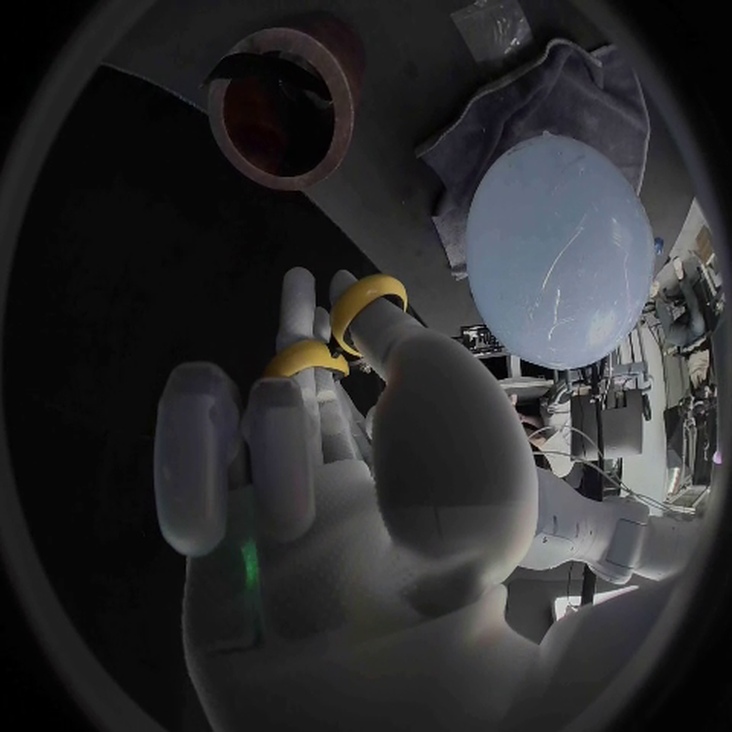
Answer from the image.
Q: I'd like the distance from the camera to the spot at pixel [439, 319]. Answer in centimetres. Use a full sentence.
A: Along the camera's viewing axis, the spot at pixel [439, 319] is 48 centimetres out.
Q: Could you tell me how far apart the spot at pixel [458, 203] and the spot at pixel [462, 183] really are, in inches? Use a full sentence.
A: The vector from the spot at pixel [458, 203] to the spot at pixel [462, 183] has a length of 1 inch.
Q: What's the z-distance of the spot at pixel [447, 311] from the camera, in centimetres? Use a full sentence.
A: In this image, the depth of the spot at pixel [447, 311] is roughly 45 centimetres.
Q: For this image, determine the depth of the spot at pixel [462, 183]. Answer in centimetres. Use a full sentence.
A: The z-distance from the camera to the spot at pixel [462, 183] is 18 centimetres.
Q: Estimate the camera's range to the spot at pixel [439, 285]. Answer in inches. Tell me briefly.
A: The depth of the spot at pixel [439, 285] is 15 inches.
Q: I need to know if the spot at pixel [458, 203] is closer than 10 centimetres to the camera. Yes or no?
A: no
